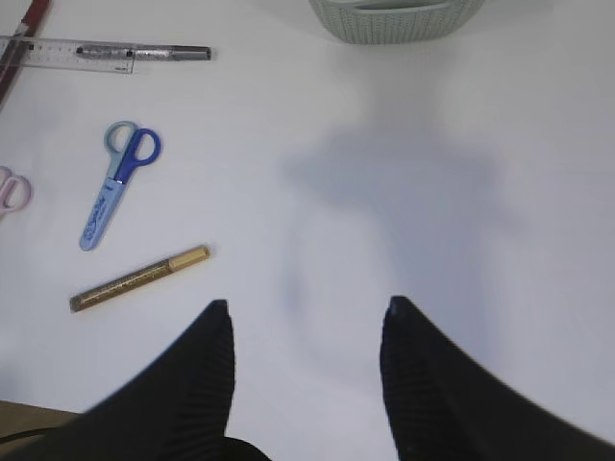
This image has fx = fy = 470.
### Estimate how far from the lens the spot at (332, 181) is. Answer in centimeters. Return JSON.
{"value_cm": 41.0}

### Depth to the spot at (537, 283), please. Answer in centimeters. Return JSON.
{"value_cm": 37.6}

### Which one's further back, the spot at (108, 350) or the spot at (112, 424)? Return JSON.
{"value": "spot at (108, 350)"}

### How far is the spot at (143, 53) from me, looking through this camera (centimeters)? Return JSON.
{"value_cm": 44.1}

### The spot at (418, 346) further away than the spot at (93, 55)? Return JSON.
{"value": false}

